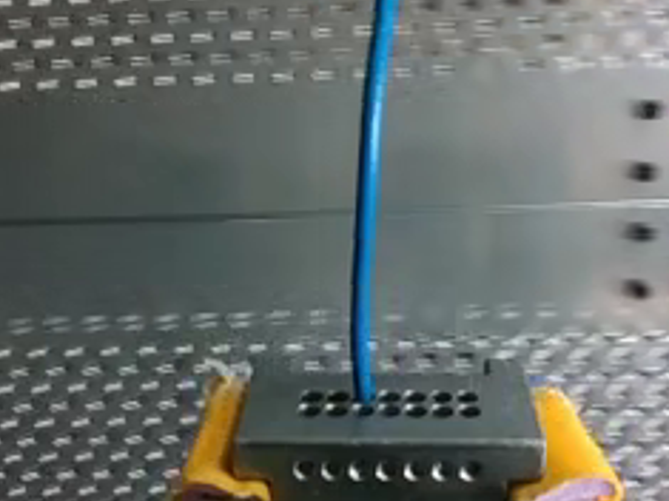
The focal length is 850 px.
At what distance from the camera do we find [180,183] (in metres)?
0.447

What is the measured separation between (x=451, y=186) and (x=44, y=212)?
0.212 meters

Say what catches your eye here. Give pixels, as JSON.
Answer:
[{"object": "connector", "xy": [391, 419]}]

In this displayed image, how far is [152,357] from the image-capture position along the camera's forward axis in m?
0.465

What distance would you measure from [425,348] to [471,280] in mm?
44

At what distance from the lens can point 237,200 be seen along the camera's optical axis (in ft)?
1.462

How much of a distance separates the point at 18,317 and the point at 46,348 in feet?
0.073

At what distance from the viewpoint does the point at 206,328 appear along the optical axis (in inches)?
18.10

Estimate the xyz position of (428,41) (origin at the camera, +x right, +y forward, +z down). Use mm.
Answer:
(46, 422, -102)

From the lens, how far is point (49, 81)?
44.6cm

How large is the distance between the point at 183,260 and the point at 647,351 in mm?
247

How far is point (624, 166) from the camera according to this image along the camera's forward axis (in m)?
0.422

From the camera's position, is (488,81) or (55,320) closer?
(488,81)

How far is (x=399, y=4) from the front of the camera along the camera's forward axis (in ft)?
1.379

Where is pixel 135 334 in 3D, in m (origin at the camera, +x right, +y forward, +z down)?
(-0.107, 0.464, 0.045)

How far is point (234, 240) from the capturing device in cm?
44.9

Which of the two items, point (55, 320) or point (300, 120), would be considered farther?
point (55, 320)
